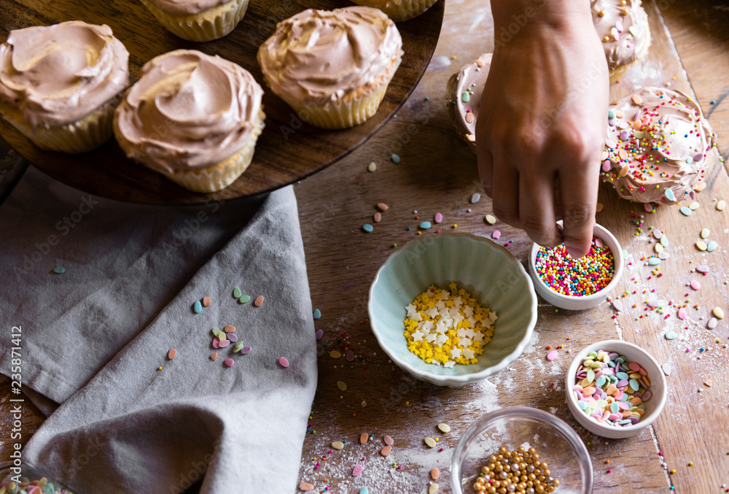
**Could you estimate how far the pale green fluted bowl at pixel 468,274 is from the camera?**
0.561 m

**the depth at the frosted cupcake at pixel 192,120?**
0.467 m

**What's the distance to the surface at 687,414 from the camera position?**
0.530 m

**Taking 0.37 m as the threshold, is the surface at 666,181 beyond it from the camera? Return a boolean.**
true

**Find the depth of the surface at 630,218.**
0.581 m

